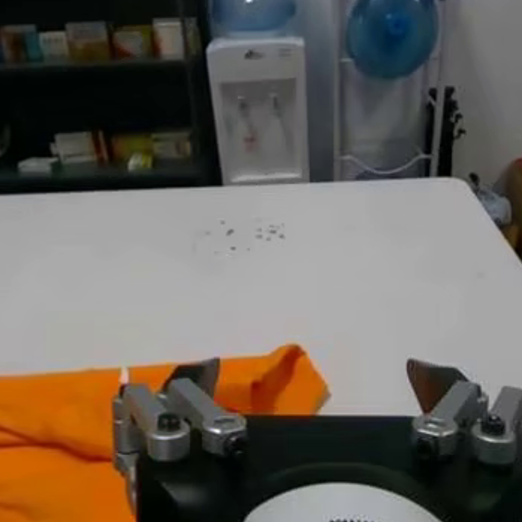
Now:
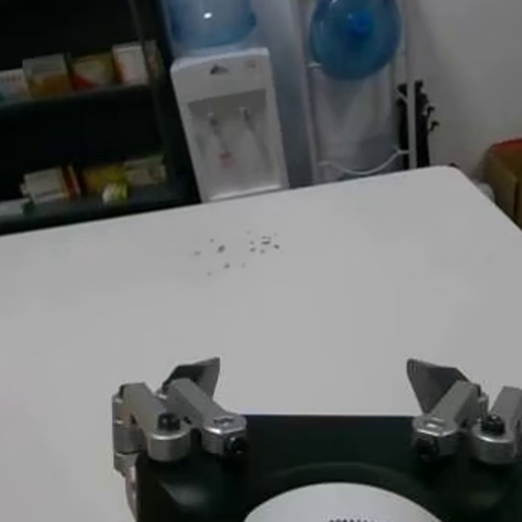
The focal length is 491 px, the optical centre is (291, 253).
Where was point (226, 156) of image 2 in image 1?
[251, 140]
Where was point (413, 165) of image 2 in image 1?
[433, 170]
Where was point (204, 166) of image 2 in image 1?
[228, 147]
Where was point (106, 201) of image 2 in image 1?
[131, 169]
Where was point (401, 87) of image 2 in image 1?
[431, 91]
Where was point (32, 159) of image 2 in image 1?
[64, 120]
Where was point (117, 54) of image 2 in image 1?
[157, 28]
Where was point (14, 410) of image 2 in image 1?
[25, 355]
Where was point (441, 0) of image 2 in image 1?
[484, 9]
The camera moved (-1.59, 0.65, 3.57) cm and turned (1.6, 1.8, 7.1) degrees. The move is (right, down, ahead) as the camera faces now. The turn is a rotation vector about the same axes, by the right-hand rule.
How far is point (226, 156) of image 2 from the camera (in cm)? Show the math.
Match in image 1: (251, 140)
Lens distortion: small
Corrected for the turn = (251, 140) rotated by (-1.6, -1.8, -7.1) degrees = (223, 161)
Disparity in y = 161 - 156 = 5 px, too small to triangulate
Depth by eye ≈ 159.6 cm
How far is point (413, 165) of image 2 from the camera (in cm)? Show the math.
Match in image 1: (433, 170)
Lens distortion: small
Corrected for the turn = (433, 170) rotated by (-1.6, -1.8, -7.1) degrees = (406, 169)
Disparity in x = 406 - 413 = -7 px, too small to triangulate
Depth by eye ≈ 169.8 cm
